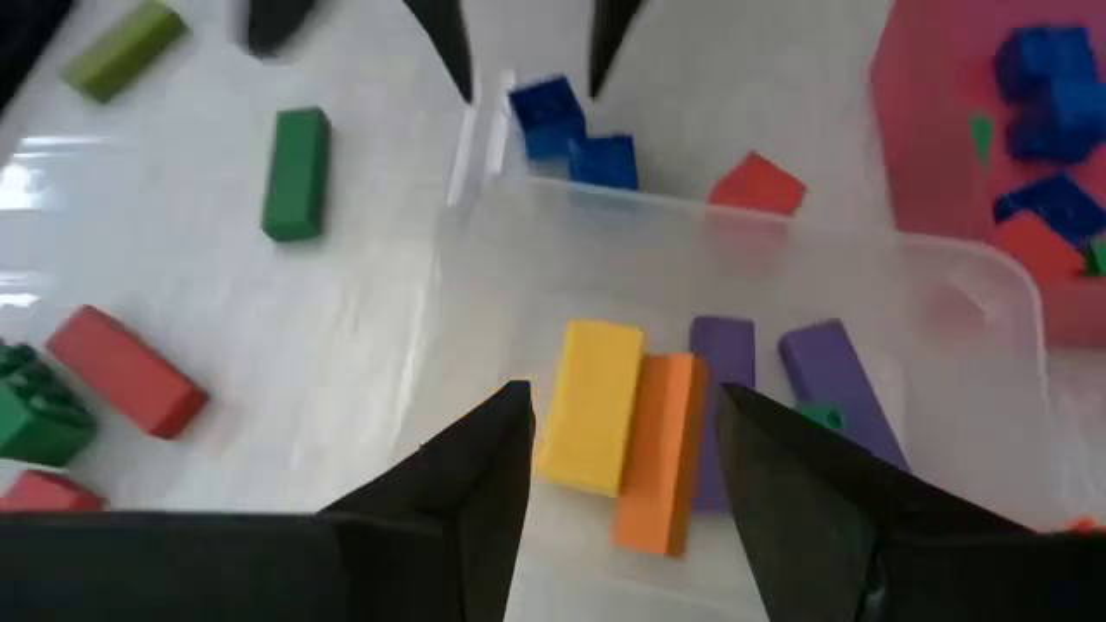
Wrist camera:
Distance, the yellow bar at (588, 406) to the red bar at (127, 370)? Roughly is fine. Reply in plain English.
The distance of the yellow bar at (588, 406) from the red bar at (127, 370) is about 202mm.

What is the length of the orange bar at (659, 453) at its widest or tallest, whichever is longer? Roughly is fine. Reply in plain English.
The overall length of the orange bar at (659, 453) works out to 69mm.

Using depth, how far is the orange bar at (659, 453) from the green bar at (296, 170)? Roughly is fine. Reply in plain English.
The orange bar at (659, 453) and the green bar at (296, 170) are 223mm apart.

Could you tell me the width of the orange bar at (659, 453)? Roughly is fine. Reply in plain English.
A gripper closing on the orange bar at (659, 453) needs an opening of about 27mm.

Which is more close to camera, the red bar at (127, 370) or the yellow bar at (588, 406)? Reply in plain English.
Comparing the red bar at (127, 370) with the yellow bar at (588, 406), the nearer to the camera is the yellow bar.

